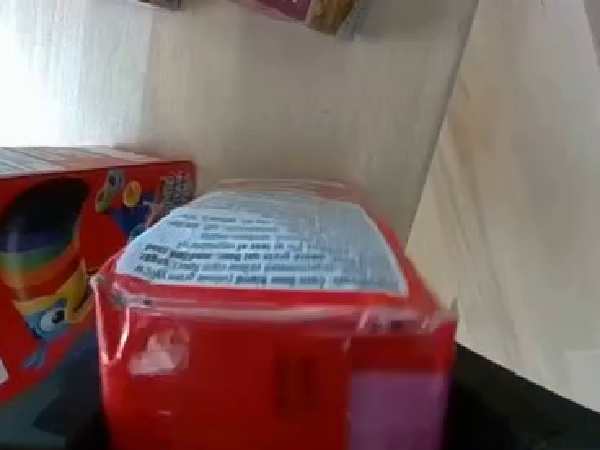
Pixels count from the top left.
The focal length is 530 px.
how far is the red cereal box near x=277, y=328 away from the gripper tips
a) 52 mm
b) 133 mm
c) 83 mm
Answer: a
